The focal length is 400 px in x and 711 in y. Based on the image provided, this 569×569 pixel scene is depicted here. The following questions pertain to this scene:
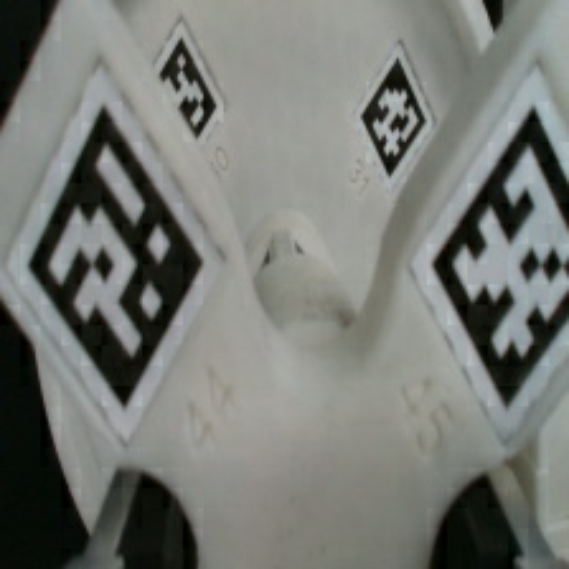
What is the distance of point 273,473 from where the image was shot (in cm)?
6.1

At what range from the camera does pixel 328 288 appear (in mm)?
104

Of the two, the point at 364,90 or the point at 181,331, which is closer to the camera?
the point at 181,331

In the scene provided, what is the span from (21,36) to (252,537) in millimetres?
161

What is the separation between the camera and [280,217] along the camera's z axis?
6.73 inches

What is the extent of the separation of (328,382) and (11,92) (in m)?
0.166

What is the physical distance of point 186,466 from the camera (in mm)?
60

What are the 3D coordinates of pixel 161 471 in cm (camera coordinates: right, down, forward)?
(-1.9, 1.6, 6.0)

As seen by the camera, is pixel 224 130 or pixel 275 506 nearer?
pixel 275 506

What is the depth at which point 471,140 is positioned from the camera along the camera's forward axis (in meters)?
0.053

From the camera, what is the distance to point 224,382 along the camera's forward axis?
2.28 inches

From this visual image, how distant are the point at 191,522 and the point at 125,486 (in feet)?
0.036

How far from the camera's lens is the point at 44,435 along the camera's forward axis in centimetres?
18.3

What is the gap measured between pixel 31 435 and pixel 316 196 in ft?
0.467

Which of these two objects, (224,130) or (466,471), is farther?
(224,130)

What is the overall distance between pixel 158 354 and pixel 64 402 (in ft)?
0.442

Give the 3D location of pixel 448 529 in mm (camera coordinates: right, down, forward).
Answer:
(25, 22, 62)

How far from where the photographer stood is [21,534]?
0.617ft

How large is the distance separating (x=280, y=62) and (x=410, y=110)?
5.7cm

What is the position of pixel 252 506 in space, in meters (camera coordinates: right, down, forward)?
(-0.005, 0.020, 0.061)

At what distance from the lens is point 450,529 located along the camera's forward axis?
0.063 m
